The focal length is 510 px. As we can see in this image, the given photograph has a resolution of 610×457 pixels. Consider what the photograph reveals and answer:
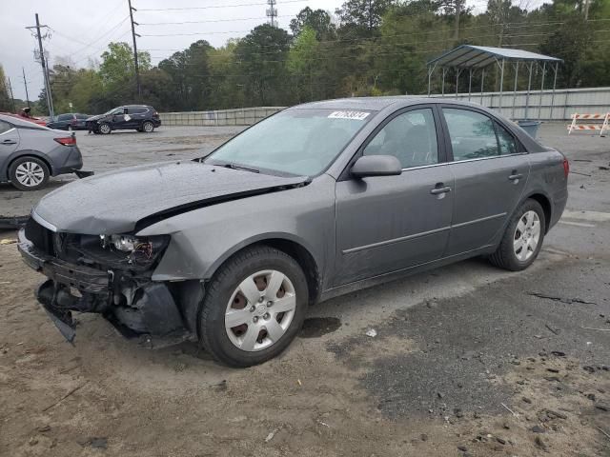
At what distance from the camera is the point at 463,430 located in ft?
8.55

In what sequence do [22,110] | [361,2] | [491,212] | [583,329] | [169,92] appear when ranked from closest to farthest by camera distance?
[583,329] < [491,212] < [22,110] < [361,2] < [169,92]

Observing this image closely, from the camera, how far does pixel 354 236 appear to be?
354cm

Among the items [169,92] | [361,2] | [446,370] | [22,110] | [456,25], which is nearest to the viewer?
[446,370]

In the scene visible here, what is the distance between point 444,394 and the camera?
2.91 m

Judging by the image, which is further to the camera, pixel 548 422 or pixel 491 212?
pixel 491 212

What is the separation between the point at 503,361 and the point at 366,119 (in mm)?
1935

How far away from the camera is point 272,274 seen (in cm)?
315

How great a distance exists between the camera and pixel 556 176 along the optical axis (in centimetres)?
506

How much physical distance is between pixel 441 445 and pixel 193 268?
157cm

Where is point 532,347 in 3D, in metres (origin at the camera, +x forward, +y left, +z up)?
(3.47, -1.55, -0.82)

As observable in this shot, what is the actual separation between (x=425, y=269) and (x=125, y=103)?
80003 millimetres

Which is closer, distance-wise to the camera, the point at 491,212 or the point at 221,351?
the point at 221,351

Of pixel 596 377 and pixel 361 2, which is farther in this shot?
pixel 361 2

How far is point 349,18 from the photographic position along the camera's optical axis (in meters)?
68.7

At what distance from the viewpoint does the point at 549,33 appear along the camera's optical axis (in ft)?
142

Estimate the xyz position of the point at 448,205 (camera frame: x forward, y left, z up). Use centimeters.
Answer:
(408, -115, 19)

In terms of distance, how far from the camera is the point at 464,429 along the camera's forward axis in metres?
2.61

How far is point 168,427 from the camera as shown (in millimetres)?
2641

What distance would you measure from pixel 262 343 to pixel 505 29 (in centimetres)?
5198

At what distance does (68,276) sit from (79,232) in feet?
0.93

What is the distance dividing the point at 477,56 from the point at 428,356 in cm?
1879

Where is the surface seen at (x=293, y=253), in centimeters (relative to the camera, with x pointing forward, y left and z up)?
(338, 8, -17)
